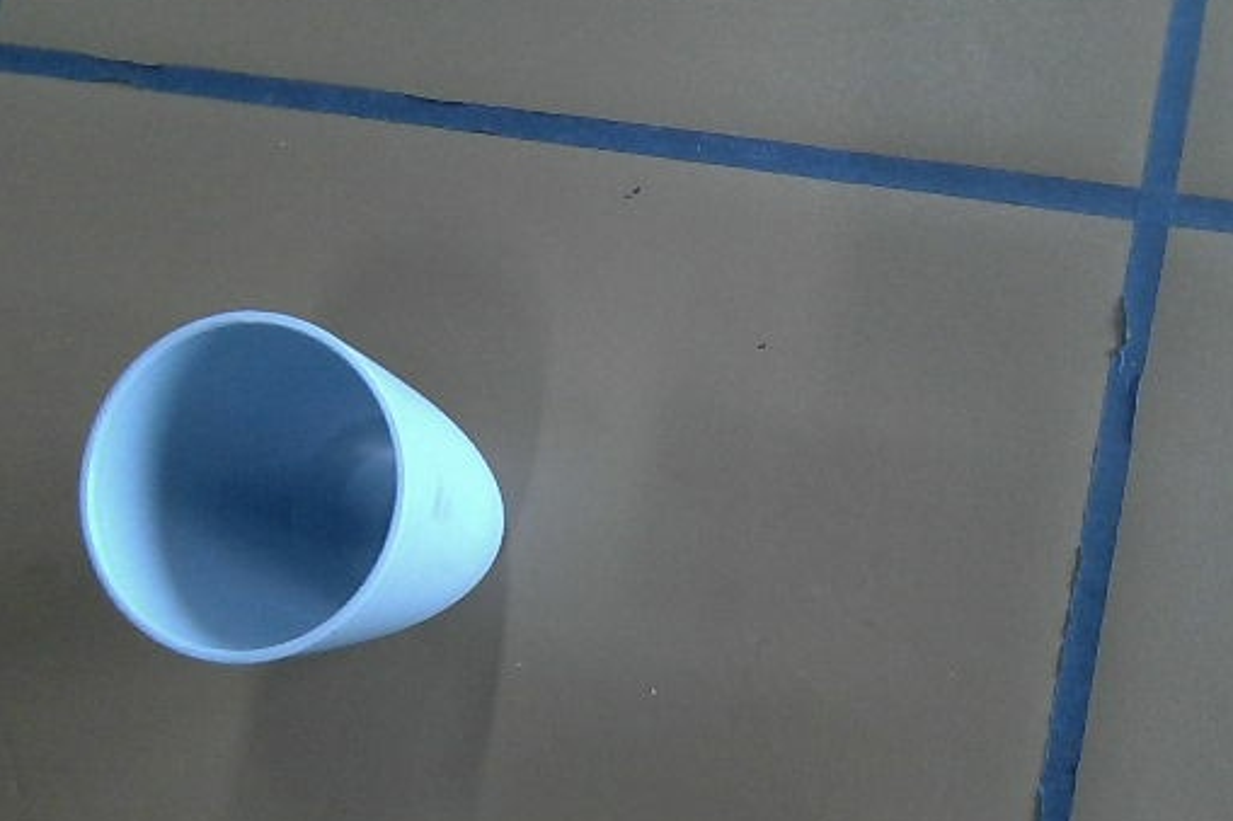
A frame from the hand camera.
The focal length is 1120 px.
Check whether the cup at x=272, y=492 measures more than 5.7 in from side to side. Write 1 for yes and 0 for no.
0
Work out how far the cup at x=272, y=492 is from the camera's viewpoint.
around 329 mm
